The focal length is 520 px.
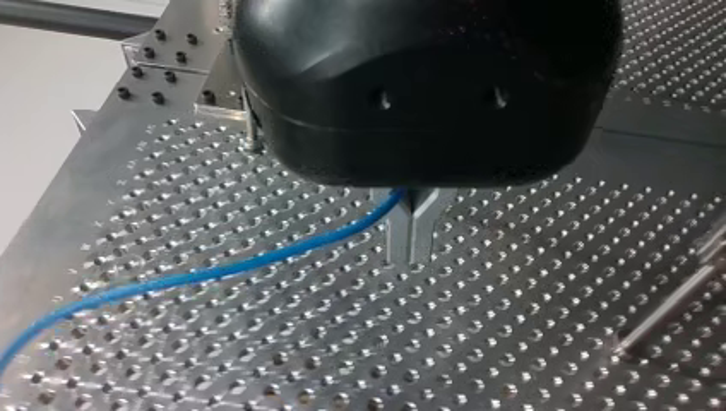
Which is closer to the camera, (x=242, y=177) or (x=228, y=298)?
(x=228, y=298)

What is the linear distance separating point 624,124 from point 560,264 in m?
0.196

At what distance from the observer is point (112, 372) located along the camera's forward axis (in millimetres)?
294

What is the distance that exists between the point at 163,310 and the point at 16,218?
16.6 cm

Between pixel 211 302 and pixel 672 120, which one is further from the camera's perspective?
pixel 672 120

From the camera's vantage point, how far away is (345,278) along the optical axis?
35.2 centimetres

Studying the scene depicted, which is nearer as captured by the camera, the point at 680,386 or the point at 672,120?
the point at 680,386

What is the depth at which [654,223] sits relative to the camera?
41.7 cm

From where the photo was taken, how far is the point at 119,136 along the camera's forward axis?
1.371ft

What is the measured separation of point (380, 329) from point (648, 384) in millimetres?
170

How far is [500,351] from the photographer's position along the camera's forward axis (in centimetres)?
33.0

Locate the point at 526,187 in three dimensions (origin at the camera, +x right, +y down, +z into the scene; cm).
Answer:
(12.9, -2.8, 42.6)

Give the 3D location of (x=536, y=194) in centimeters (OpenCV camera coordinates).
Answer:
(13.6, -2.2, 42.3)

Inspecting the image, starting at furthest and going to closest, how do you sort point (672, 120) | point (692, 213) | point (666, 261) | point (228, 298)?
point (672, 120) → point (692, 213) → point (666, 261) → point (228, 298)

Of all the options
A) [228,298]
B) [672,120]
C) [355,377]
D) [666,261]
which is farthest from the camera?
[672,120]

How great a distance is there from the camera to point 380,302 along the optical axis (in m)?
0.345

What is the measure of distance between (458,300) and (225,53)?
12.61 inches

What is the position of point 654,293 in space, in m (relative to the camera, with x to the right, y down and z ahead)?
(0.203, 0.051, 0.371)

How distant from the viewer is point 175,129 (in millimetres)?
430

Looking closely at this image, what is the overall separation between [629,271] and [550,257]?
0.059 meters

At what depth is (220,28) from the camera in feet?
1.718

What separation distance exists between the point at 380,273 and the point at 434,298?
0.131ft

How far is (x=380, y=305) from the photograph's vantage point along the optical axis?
34.3 centimetres
